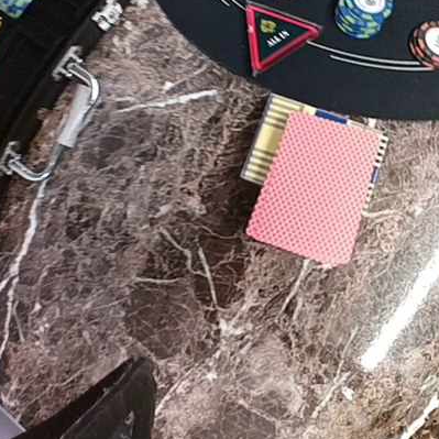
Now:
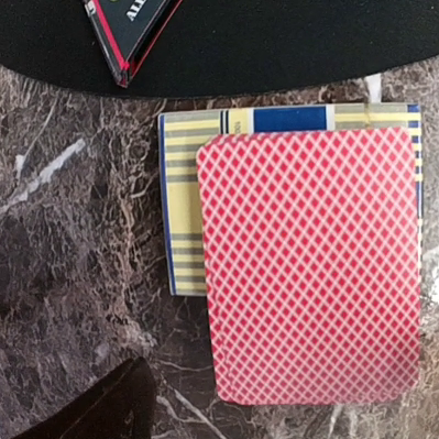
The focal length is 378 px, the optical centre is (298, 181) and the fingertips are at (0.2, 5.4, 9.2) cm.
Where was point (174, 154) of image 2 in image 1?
[272, 113]
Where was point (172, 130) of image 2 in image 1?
[275, 102]
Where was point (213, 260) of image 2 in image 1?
[276, 163]
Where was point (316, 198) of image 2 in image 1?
[332, 151]
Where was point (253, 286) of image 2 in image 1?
[290, 180]
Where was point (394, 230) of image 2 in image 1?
[362, 179]
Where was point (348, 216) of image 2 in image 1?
[344, 165]
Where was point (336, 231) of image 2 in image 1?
[337, 170]
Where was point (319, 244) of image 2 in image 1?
[327, 172]
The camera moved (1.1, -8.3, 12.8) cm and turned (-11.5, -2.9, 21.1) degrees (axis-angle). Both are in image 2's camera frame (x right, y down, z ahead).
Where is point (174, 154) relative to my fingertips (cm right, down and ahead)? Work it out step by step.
Match in image 1: (272, 113)
Lens distortion: small
Without the rotation = (272, 113) rotated by (11.5, 2.9, -21.1) degrees = (252, 44)
Disparity in y = 44 - 154 = -110 px
Pixels from centre = 44 - 181 = -137 px
Depth = (focal length * move down - pixels from centre * move ahead) / disparity = (378 * (-8.3) - (-137) * 12.8) / (-110) = (-3137.4 - (-1753.6)) / (-110) = -1383.8 / (-110) = 12.6 cm
Right of the camera: about -4.3 cm
Down from the camera: about -0.9 cm
From the fingertips = (right, down, depth) - fingertips = (-4.3, -0.9, 12.6) - (0.2, 5.4, 9.2) = (-4.5, -6.3, 3.4) cm
Would the fingertips close on that exact spot? no
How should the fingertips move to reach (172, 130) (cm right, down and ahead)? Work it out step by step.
Match in image 1: (275, 102)
Lens distortion: small
Without the rotation = (275, 102) rotated by (11.5, 2.9, -21.1) degrees = (250, 32)
Disparity in y = 32 - 130 = -98 px
Pixels from centre = 32 - 181 = -149 px
Depth = (focal length * move down - pixels from centre * move ahead) / disparity = (378 * (-8.3) - (-149) * 12.8) / (-98) = (-3137.4 - (-1907.2)) / (-98) = -1230.2 / (-98) = 12.6 cm
Right of the camera: about -4.4 cm
Down from the camera: about -1.8 cm
From the fingertips = (right, down, depth) - fingertips = (-4.4, -1.8, 12.6) - (0.2, 5.4, 9.2) = (-4.6, -7.2, 3.4) cm
Would the fingertips close on that exact spot? no
